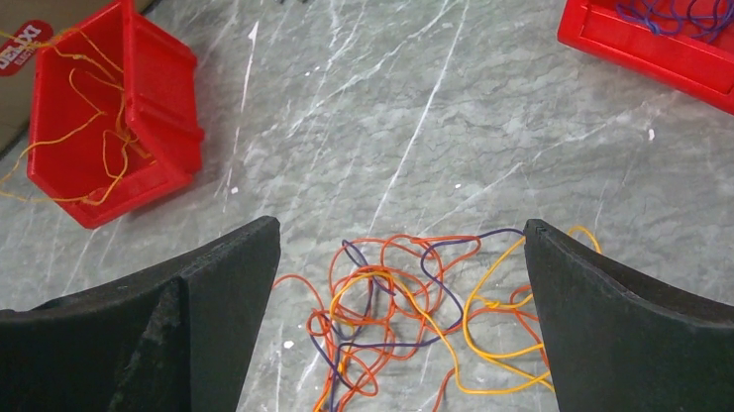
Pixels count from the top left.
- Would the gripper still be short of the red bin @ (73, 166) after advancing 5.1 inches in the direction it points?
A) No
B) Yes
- B
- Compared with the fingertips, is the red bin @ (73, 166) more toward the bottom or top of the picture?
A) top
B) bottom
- A
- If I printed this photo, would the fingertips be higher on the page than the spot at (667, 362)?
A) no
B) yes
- B
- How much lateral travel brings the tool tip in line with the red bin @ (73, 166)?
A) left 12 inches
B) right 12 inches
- A
